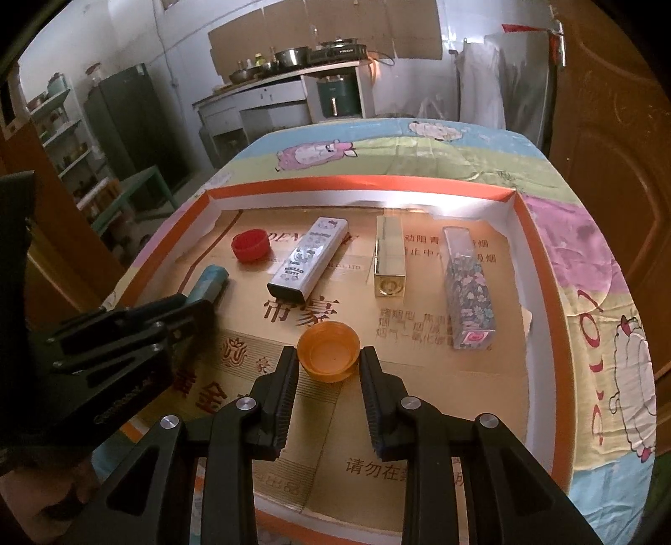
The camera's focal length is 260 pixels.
Would shoving the lighter leftward bring it closer to the middle of the picture? Answer: no
If a robot asked for the item further left, in the camera's view, chose wrongly, which did it take, the upturned orange bottle cap seen at (329, 365) or the lighter? Answer: the upturned orange bottle cap
If you crop this photo a little at a time from the top edge, which of the red cap seen at (250, 245) or the upturned orange bottle cap seen at (329, 365) gets cut off first? Answer: the red cap
